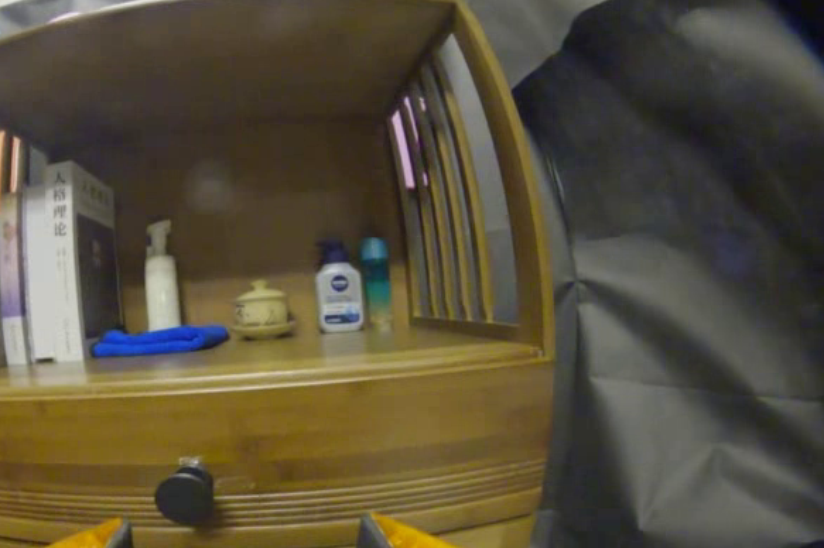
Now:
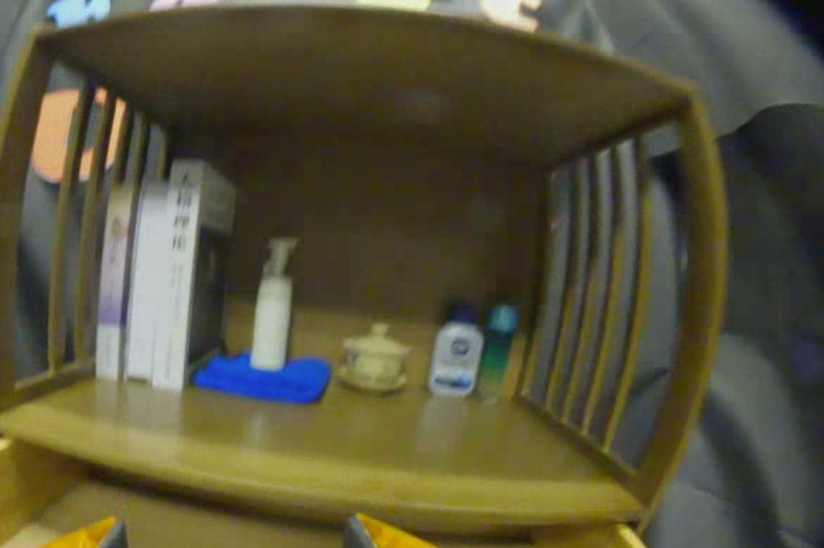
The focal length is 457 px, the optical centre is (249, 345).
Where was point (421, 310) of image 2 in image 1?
[299, 262]
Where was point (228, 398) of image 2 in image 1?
[127, 360]
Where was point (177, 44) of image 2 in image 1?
[40, 59]
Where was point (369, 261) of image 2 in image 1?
[239, 229]
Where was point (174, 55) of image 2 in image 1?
[38, 70]
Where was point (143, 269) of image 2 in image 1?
[33, 262]
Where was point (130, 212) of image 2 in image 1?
[16, 215]
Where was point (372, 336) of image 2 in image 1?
[255, 290]
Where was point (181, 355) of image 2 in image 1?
[78, 330]
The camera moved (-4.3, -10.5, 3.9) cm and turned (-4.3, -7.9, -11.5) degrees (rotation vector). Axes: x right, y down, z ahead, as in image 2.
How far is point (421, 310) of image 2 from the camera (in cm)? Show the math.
Same point in image 1: (299, 262)
Lens distortion: too large to triangulate
Depth ≈ 57.8 cm
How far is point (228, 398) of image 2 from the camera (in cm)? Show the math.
Same point in image 1: (127, 360)
Lens distortion: too large to triangulate
Depth ≈ 46.4 cm
